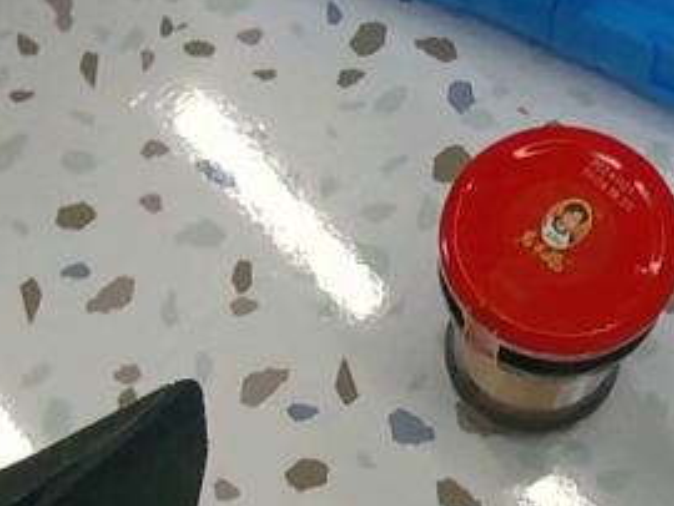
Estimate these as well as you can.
From the lens, the spot at pixel (375,282) is about 40 centimeters away.
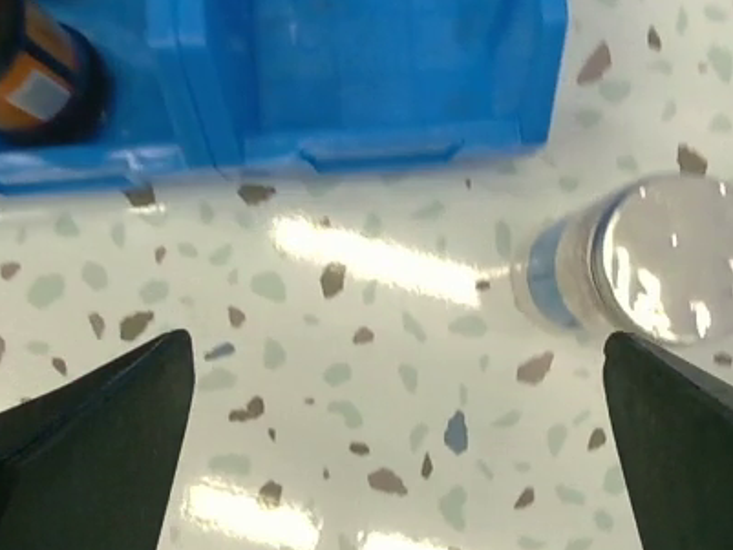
From the lens, the spot at pixel (254,114) is about 37 centimeters away.
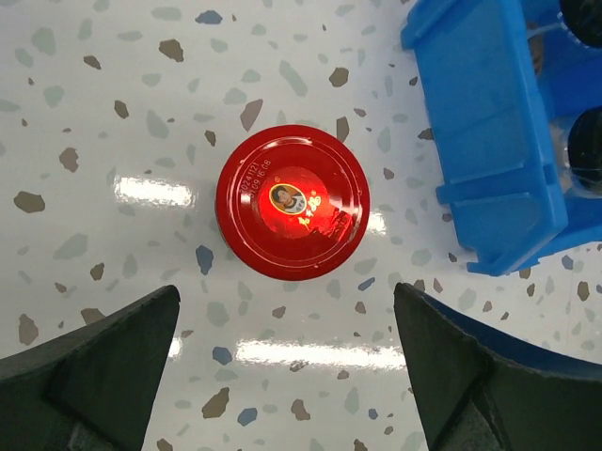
From the lens, the spot at pixel (39,270) is about 25 centimeters away.
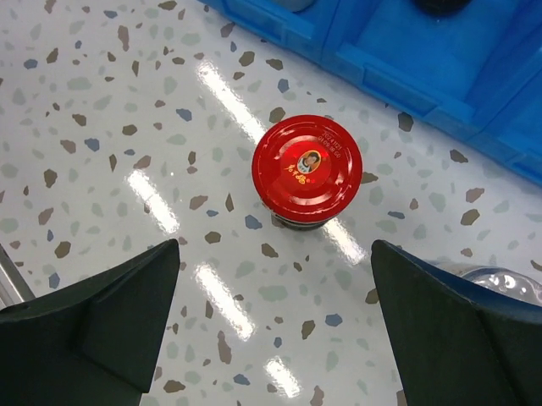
From the lens, the spot at pixel (287,50) is about 35 centimeters away.
